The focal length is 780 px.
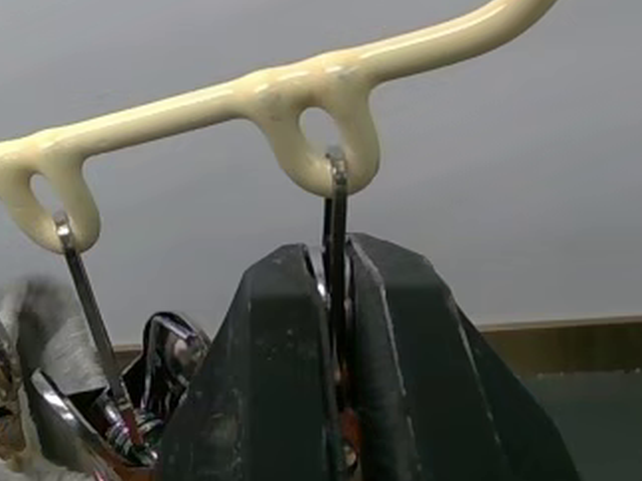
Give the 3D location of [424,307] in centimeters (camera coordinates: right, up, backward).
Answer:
(1.0, -0.7, -8.0)

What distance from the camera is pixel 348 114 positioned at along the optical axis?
0.110 m

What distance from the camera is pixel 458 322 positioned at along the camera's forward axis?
78mm

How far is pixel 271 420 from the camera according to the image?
66mm

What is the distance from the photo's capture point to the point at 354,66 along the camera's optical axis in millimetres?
107

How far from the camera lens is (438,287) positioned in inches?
3.26

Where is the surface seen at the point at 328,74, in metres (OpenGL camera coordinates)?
(0.001, 0.023, -0.106)

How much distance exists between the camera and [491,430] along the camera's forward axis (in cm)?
6.7

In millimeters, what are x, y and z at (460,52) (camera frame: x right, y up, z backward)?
(20, 27, -110)

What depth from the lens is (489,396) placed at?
71 millimetres

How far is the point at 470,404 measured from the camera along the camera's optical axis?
69 mm

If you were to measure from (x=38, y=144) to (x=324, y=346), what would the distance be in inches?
2.73

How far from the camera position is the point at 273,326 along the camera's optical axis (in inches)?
2.98
